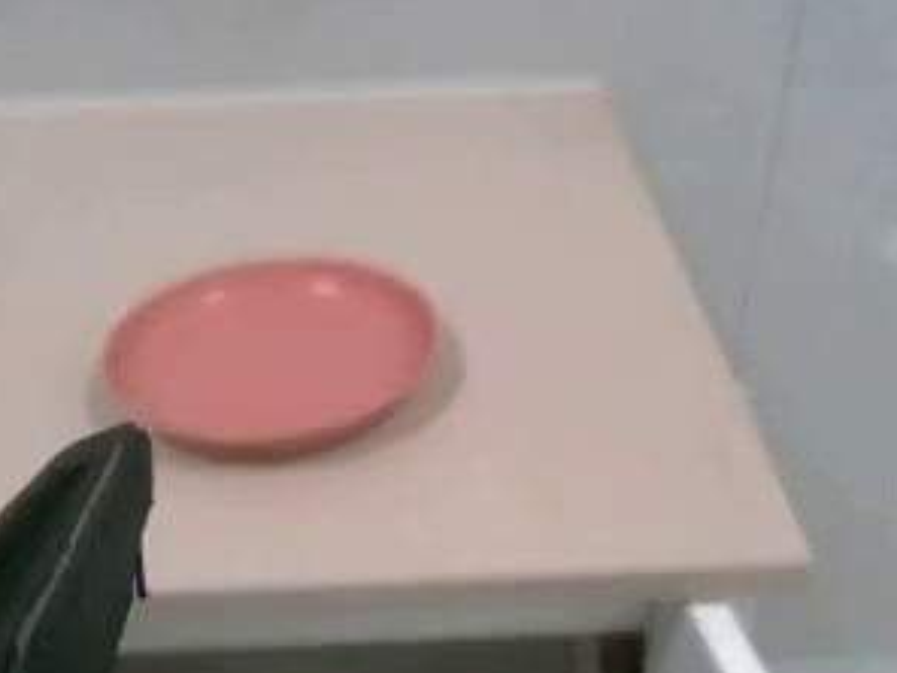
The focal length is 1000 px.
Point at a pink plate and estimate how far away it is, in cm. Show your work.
Position in the image: (268, 356)
Edges: (104, 369), (436, 348)
Size in pixels = √((436 - 104)² + (369 - 348)²) = 333 px
Actual size ≈ 17.2 cm
Depth = focal length × actual size / size in pixels = 1000 × 17.2 / 333 = 51.7 cm
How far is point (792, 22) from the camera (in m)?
0.841
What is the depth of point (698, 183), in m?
0.936
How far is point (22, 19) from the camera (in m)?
0.807
